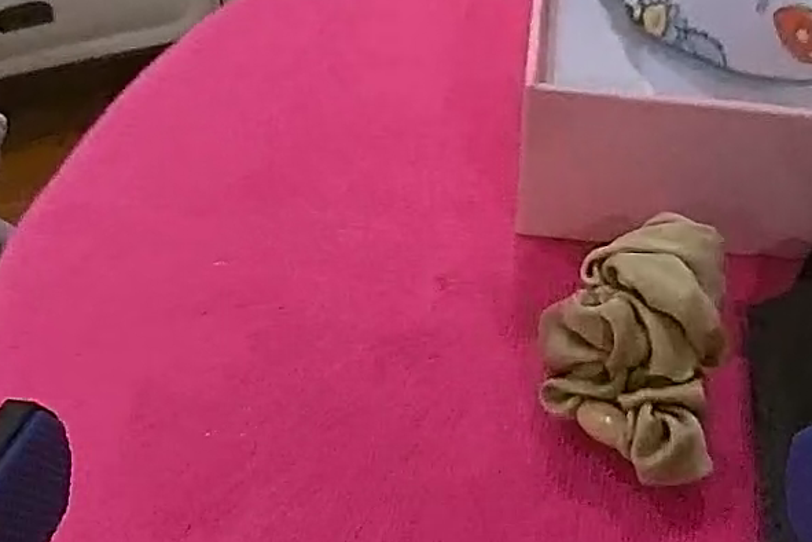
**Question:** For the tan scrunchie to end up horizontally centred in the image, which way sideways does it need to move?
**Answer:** Left.

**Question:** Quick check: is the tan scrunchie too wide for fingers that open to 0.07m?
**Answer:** Nope.

